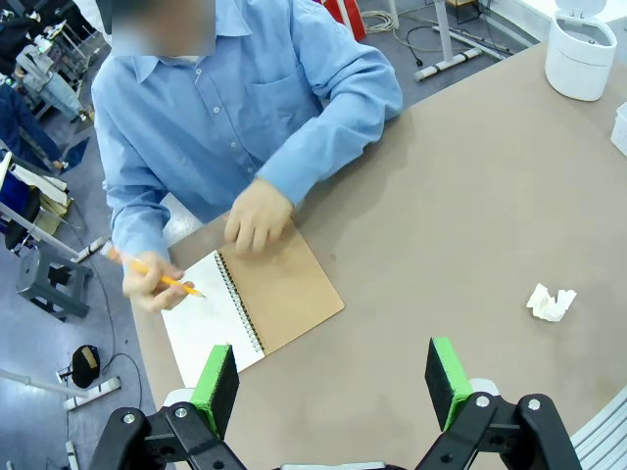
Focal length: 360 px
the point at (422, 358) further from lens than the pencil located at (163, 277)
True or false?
false
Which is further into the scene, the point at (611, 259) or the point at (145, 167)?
the point at (145, 167)
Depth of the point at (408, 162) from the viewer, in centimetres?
~56.6 cm
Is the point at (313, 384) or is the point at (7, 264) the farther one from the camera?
the point at (7, 264)
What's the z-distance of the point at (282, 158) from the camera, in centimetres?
~50.1 cm
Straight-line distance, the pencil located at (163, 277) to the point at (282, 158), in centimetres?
~25.7 cm
